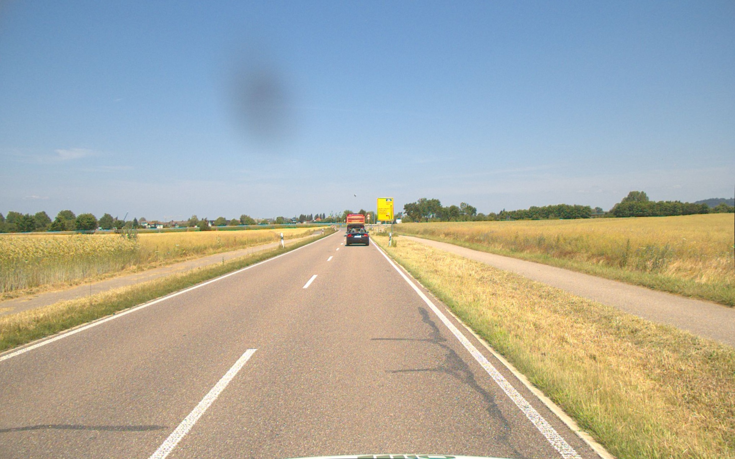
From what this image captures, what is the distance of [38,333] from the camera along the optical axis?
9.01 metres

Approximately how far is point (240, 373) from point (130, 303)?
7080mm

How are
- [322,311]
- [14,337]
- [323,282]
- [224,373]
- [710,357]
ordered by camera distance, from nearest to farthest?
[224,373]
[710,357]
[14,337]
[322,311]
[323,282]

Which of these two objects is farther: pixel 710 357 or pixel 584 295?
pixel 584 295

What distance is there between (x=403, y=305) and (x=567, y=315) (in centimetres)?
309

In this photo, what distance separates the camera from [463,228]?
6765 cm

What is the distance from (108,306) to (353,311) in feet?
15.8

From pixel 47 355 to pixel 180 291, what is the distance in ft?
24.5

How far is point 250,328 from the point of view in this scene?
30.3 ft

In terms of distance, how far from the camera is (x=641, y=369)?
6.90m

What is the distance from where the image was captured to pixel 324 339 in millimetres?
8340

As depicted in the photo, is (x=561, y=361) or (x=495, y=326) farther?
(x=495, y=326)

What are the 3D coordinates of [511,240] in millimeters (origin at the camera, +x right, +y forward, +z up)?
(8475, 37974, -833)

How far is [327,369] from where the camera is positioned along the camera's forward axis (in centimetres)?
663

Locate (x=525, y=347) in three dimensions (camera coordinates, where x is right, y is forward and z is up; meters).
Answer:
(1.85, 7.54, -1.41)

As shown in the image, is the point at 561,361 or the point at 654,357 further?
the point at 654,357

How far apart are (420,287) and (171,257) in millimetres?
25949

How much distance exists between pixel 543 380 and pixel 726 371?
8.88 feet

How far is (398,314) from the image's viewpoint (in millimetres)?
10701

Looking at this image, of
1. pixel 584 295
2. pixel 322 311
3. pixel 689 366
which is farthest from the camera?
pixel 584 295

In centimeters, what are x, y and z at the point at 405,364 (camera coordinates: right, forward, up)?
(35, 684, -146)

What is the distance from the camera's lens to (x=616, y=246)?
2346cm

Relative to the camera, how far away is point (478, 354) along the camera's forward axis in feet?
24.6
